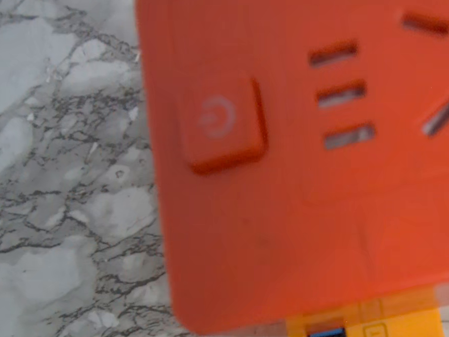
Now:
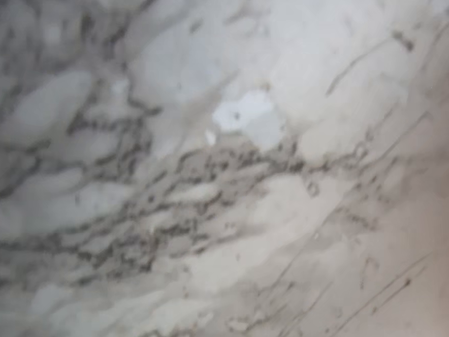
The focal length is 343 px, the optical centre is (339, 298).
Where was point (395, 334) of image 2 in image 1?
out of view
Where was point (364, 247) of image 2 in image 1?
out of view
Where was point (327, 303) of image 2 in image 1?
out of view
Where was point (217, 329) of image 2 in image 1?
out of view
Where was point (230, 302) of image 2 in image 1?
out of view
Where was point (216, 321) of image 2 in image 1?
out of view
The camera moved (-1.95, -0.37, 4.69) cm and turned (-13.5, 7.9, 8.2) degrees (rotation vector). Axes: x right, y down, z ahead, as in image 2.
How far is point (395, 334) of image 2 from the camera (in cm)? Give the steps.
In image 1: out of view, so can't triangulate
Depth by eye ~ 9.5 cm
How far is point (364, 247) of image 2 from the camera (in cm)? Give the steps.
In image 1: out of view, so can't triangulate
Depth by eye ~ 9.2 cm
